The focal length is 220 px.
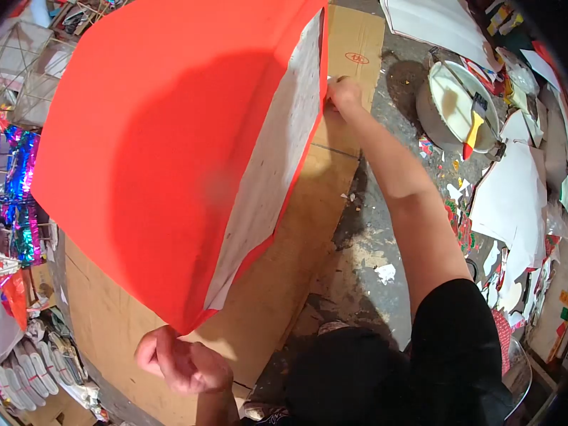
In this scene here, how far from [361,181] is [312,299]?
29.0 centimetres

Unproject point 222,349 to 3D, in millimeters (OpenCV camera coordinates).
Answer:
(-169, 386, 511)

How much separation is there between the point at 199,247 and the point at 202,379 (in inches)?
6.08

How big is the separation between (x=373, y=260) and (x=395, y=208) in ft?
0.714

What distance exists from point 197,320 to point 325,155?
41.1 centimetres

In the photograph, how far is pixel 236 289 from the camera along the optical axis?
0.499 metres

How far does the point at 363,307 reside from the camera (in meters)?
0.459

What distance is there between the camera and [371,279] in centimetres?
45.5

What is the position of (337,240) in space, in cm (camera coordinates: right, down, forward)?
(11.8, 5.8, 46.6)

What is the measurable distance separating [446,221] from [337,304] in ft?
1.115

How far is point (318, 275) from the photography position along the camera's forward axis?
1.556 feet

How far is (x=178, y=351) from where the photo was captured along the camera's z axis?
156 mm

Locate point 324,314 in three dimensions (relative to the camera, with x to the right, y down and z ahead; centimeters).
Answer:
(10.0, 23.8, 47.4)

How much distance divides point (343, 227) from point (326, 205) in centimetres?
6.0

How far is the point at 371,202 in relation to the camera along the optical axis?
451mm

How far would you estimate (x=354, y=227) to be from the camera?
18.13 inches

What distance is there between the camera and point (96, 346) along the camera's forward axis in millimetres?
657

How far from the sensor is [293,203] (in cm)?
47.8
